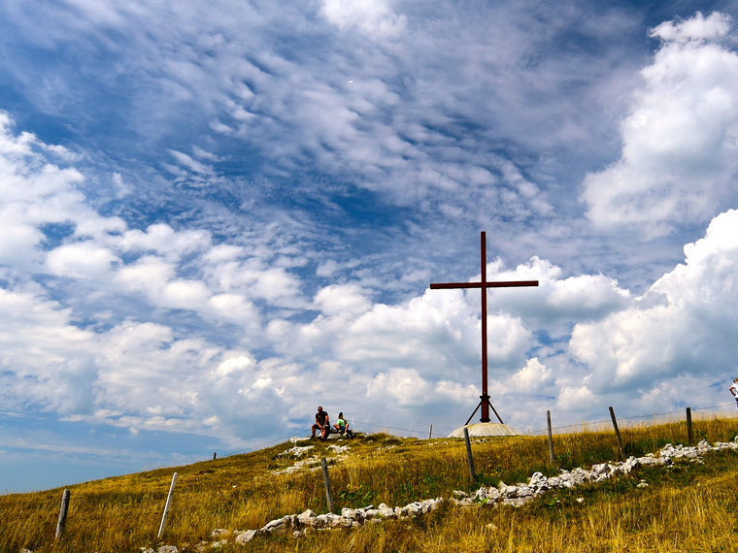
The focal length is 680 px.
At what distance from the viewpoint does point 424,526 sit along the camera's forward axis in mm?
14976

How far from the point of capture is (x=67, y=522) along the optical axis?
63.5ft

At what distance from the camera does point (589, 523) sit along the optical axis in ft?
41.9

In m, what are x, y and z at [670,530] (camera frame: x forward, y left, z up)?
(11.68, -5.51, -4.70)

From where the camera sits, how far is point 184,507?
72.4 ft

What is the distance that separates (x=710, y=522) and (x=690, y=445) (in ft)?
35.9

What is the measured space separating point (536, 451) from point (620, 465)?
544 centimetres

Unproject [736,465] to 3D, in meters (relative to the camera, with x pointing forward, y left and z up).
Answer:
(18.56, -10.71, -5.62)

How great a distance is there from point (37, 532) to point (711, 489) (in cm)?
1703

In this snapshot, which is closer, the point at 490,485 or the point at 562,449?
the point at 490,485

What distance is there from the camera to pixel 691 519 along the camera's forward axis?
1218 centimetres

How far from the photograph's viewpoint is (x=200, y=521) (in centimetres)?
1869

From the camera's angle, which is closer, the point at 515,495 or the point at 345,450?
the point at 515,495

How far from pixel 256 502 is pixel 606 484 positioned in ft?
35.1

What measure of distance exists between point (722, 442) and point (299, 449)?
26261 mm

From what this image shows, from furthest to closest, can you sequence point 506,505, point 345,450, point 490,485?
point 345,450
point 490,485
point 506,505

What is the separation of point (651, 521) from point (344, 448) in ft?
96.0

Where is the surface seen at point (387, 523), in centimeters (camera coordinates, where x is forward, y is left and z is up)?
(1534, -52, -578)

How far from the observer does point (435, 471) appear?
23.3 metres

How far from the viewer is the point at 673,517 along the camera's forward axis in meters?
12.7

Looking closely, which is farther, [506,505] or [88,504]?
[88,504]

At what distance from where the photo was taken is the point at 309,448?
4171 centimetres

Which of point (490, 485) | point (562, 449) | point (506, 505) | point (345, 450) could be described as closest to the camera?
point (506, 505)
